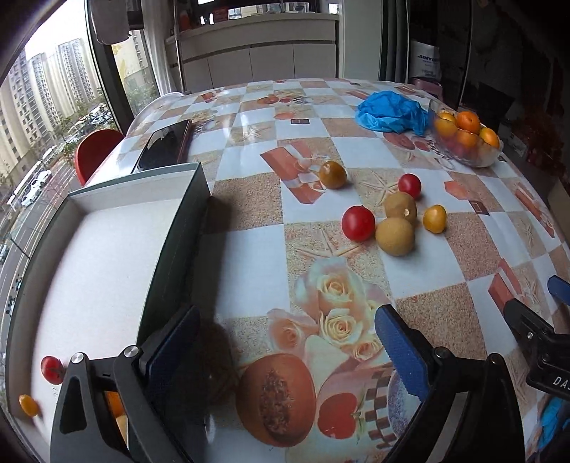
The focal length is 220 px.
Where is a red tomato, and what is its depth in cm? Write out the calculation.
Pixel: (359, 222)
Edges: (358, 205), (358, 241)
Span in pixels = 241 - 205 = 36 px
Real span ≈ 2.4 cm
Depth = focal length · real span / span in pixels = 220 · 2.4 / 36 = 14.7 cm
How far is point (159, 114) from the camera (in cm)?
37.5
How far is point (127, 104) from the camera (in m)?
0.825
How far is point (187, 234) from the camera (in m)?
0.141
